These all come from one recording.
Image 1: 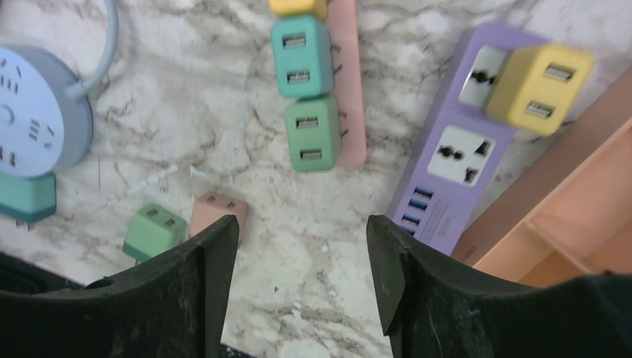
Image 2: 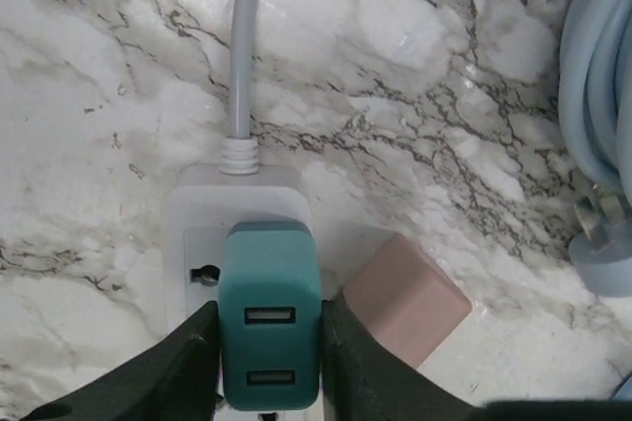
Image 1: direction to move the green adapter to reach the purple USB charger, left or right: right
